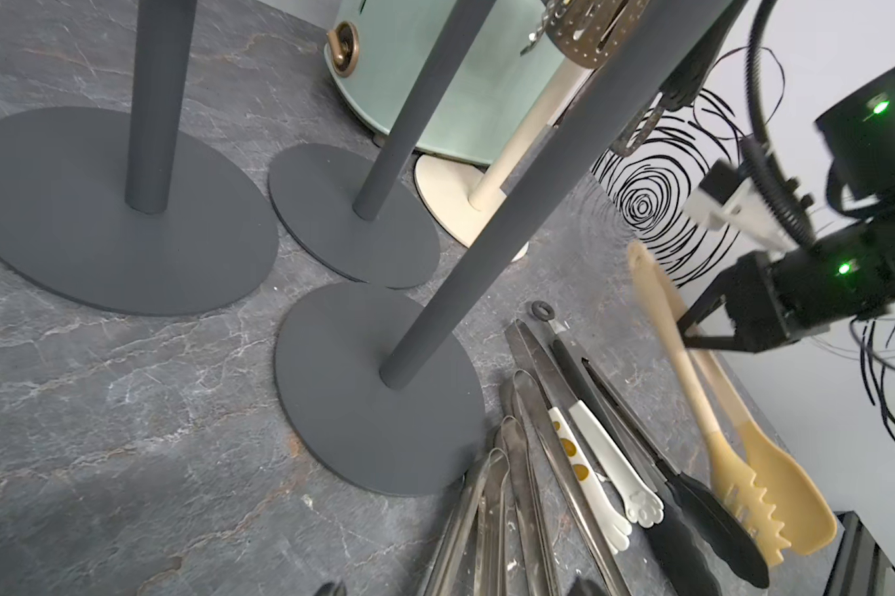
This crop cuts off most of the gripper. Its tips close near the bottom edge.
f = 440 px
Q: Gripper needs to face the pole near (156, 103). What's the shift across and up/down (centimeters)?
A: The offset is 13.6 centimeters left and 9.0 centimeters up.
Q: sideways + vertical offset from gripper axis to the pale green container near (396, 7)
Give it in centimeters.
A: The sideways and vertical offset from the gripper's axis to the pale green container near (396, 7) is 4.6 centimeters left and 15.4 centimeters up.
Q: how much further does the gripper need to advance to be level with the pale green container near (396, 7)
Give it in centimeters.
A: Approx. 35.2 centimeters.
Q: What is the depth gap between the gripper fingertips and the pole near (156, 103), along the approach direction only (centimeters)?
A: Still 16.2 centimeters.
